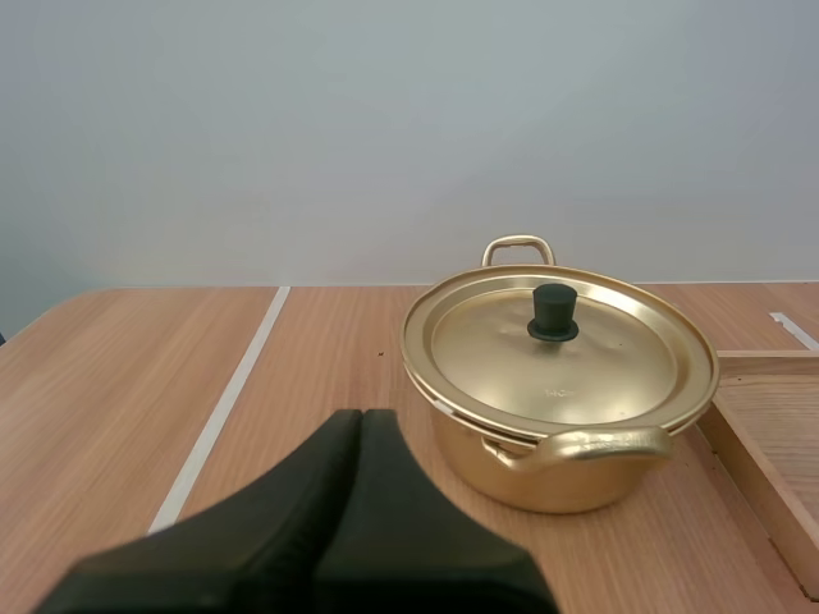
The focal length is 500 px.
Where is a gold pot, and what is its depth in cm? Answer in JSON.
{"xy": [561, 376], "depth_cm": 24.6}
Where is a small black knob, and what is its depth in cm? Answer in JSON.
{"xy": [556, 299], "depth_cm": 26.3}
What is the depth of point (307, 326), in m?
0.434
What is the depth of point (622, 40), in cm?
37.2
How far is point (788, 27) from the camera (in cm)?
36.5
